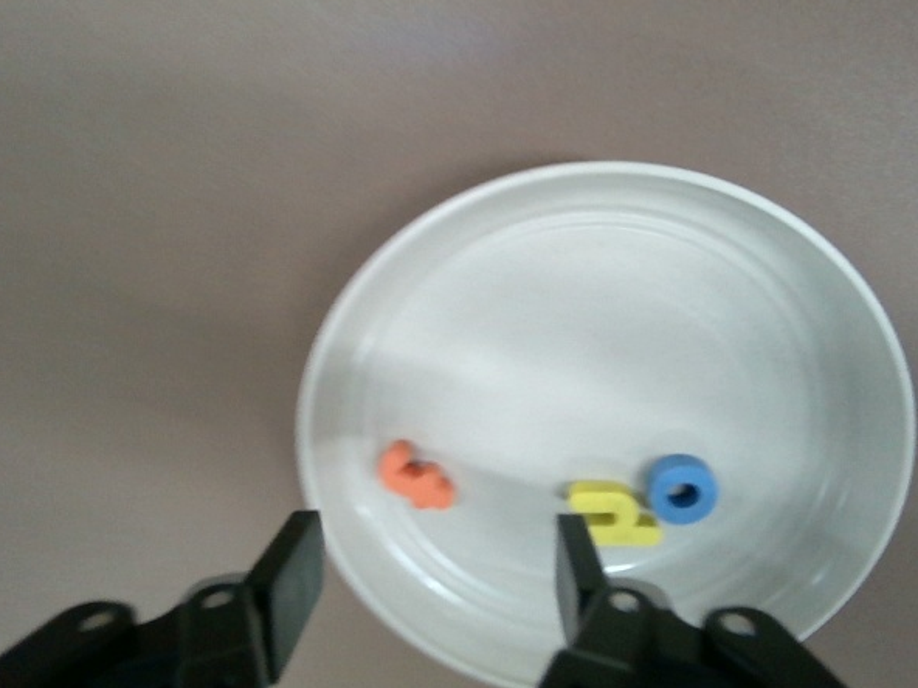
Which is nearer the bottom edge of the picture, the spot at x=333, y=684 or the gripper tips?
the spot at x=333, y=684
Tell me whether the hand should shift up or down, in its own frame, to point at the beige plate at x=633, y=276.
up
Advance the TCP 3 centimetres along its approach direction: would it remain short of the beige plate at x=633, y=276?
yes
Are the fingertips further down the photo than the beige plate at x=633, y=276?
yes
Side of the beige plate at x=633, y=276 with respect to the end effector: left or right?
right
